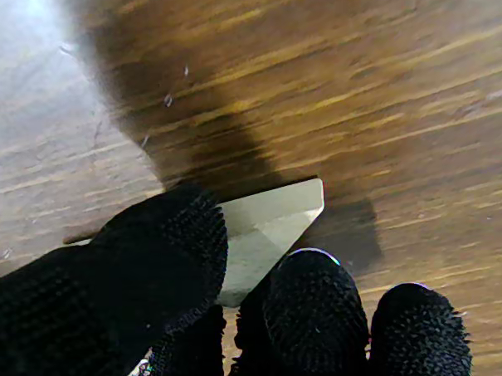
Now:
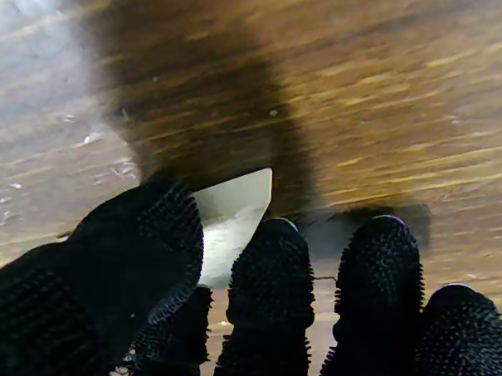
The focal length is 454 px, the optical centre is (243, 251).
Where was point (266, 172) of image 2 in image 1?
moved
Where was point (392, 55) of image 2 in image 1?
out of view
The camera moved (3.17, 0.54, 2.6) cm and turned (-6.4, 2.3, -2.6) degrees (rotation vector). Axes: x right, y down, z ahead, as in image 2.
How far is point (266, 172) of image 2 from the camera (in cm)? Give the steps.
Match in image 1: it moved, so can't triangulate
Depth ≈ 9.2 cm
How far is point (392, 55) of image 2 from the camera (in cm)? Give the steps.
Match in image 1: out of view, so can't triangulate
Depth ≈ 6.6 cm
